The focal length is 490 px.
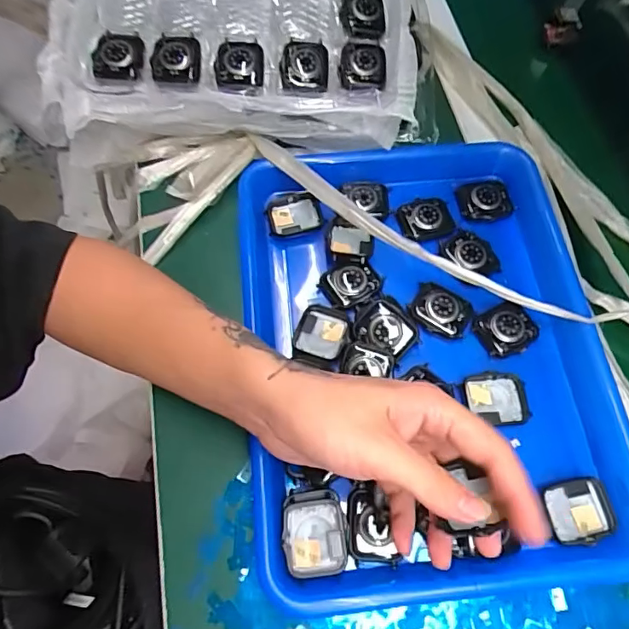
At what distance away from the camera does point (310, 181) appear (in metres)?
0.399

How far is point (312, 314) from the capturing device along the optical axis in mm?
378

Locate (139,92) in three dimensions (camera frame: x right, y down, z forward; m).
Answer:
(-0.140, -0.178, 0.393)

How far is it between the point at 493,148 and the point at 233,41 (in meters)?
0.239

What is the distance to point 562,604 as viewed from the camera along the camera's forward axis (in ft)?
1.004

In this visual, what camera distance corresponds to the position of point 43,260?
329mm

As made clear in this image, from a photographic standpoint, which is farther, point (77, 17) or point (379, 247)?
point (77, 17)

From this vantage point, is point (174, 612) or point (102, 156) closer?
point (174, 612)

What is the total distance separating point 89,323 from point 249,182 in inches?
7.00

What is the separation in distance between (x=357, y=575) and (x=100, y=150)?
0.390 m

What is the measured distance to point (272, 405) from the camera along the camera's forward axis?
10.12 inches

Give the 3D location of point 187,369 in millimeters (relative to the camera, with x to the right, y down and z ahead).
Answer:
(-76, 33, 296)

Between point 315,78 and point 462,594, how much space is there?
38.2 centimetres

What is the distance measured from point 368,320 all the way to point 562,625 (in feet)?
0.744

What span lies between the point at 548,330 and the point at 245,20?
14.45 inches

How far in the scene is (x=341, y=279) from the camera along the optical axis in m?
0.387

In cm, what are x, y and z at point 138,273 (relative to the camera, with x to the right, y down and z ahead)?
(-12.0, -2.8, 33.6)

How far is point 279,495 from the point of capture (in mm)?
318

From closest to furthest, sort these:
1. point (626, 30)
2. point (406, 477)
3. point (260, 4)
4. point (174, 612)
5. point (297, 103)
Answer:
point (406, 477) < point (174, 612) < point (297, 103) < point (260, 4) < point (626, 30)

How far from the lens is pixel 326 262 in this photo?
16.29 inches

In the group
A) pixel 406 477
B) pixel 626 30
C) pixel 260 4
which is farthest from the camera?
pixel 626 30

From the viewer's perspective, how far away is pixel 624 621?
0.304 metres
